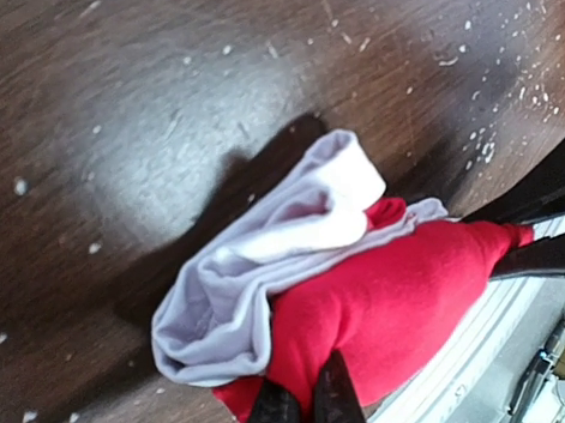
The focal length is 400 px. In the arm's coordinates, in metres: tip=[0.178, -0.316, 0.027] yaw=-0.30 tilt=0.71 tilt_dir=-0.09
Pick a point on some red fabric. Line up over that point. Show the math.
Red fabric: at (386, 308)
Spot straight below the gripper: (260, 323)
Error right in the picture ≈ 0.015 m
Error up in the picture ≈ 0.017 m
Picture right, in the arm's axes = (cos(yaw), sin(yaw)) = (cos(-0.30), sin(-0.30)) = (0.955, -0.296)
Picture up, in the arm's axes = (-sin(yaw), cos(yaw)) = (0.296, 0.955)
Move = error right × picture right + error up × picture up = 0.015 × (0.955, -0.296) + 0.017 × (0.296, 0.955) = (0.019, 0.012) m
Target = tip + move = (0.178, -0.316) + (0.019, 0.012) = (0.197, -0.304) m
Length of the move = √(0.019² + 0.012²) = 0.022 m
Already lined up (within 0.02 m)? 0.022 ≥ 0.02, so no
